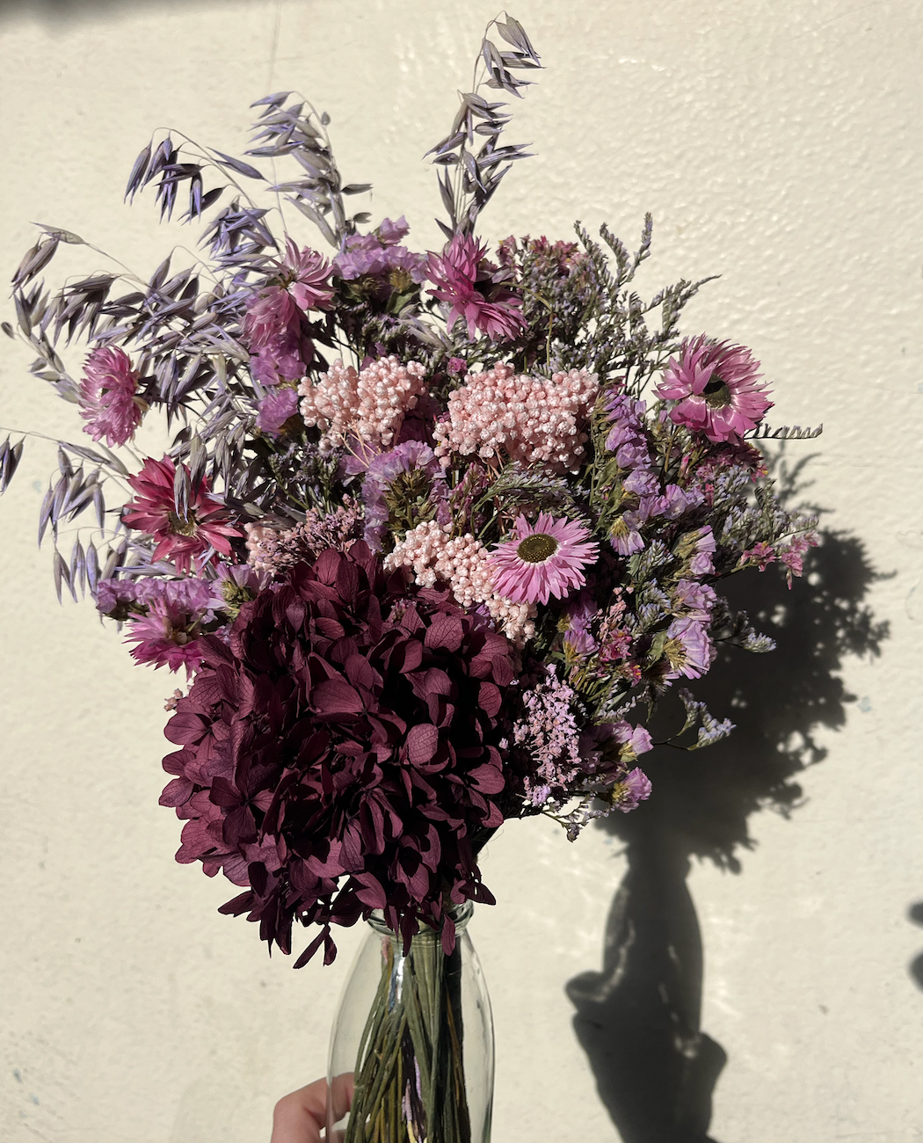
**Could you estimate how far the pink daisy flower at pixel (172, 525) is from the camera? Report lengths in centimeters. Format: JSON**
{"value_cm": 51}

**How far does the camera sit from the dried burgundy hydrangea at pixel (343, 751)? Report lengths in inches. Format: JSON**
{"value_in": 17}

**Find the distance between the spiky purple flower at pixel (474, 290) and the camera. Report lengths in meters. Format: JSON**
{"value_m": 0.49}

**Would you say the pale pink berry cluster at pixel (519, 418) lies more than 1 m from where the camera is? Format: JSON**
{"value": false}

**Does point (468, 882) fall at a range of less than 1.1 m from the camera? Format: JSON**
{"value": true}

